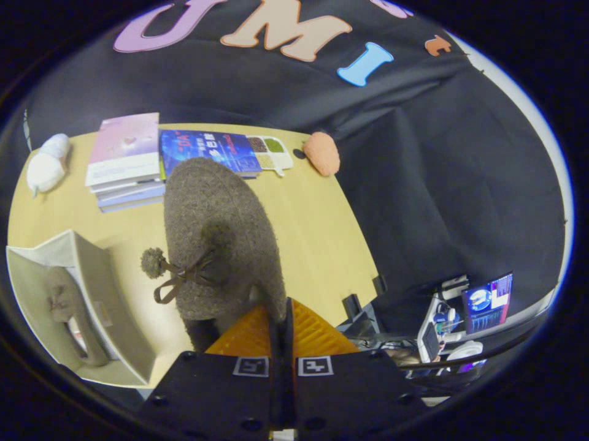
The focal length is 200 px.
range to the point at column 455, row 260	89.5 cm
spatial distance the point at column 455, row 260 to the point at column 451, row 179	54.3 cm
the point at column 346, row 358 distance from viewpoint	6.2 cm
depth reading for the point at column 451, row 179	81.8 cm
